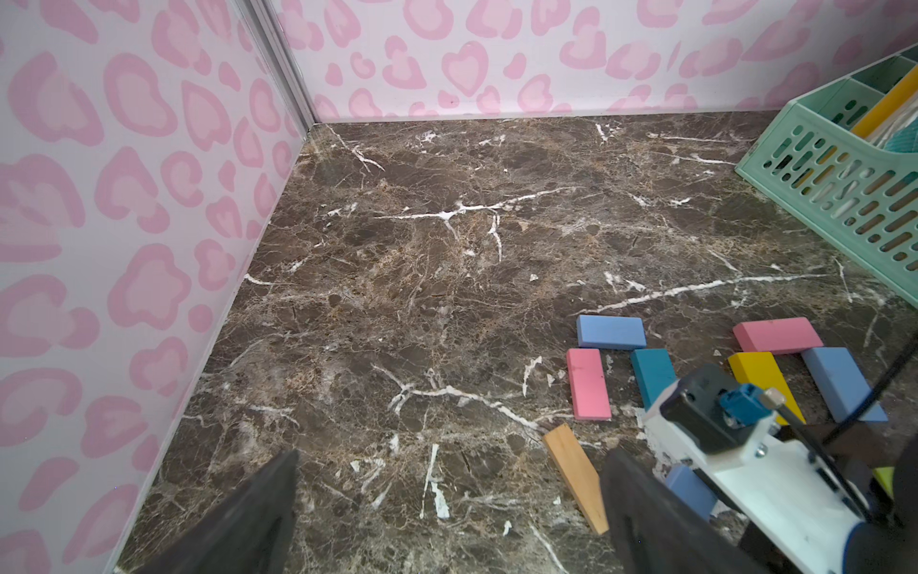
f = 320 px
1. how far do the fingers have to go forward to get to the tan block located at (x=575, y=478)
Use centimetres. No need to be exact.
~11 centimetres.
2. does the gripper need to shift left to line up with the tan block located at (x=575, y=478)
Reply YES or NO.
NO.
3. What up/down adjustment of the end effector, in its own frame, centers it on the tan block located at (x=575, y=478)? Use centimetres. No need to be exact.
Down 16 centimetres.
